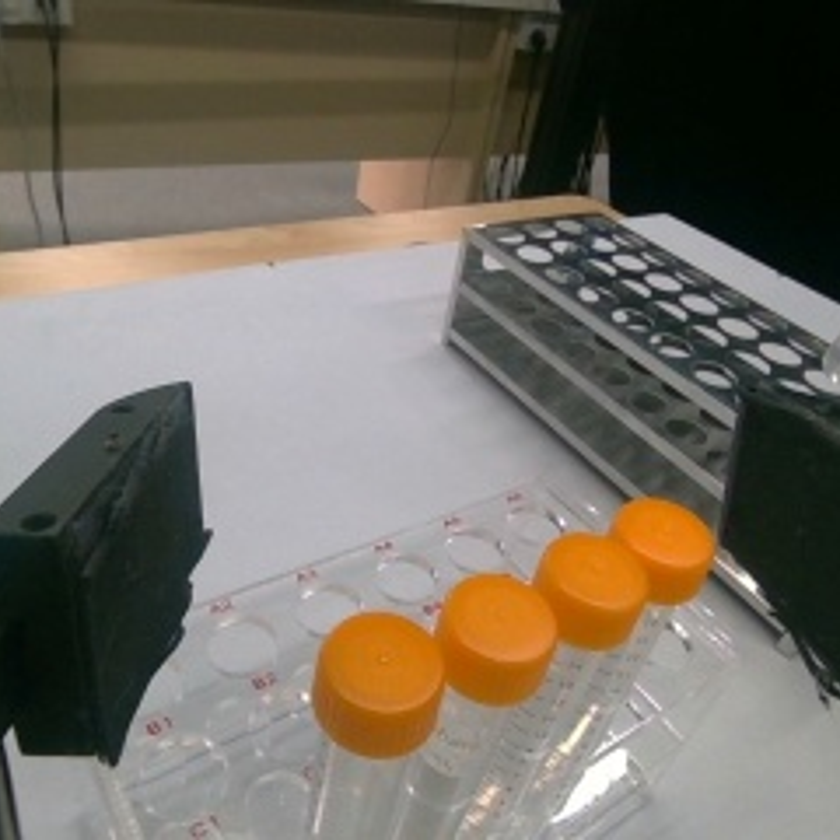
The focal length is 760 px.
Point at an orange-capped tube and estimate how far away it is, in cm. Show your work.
Position in the image: (383, 673)
Endpoints: (320, 726), (432, 726)
Apparent size = 432 − 320 = 112 px
Real size ≈ 1.7 cm
Distance = focal length × real size / apparent size = 760 × 1.7 / 112 = 11.5 cm
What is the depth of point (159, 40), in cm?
146.5
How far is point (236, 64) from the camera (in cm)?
155.6
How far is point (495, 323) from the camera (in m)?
0.411
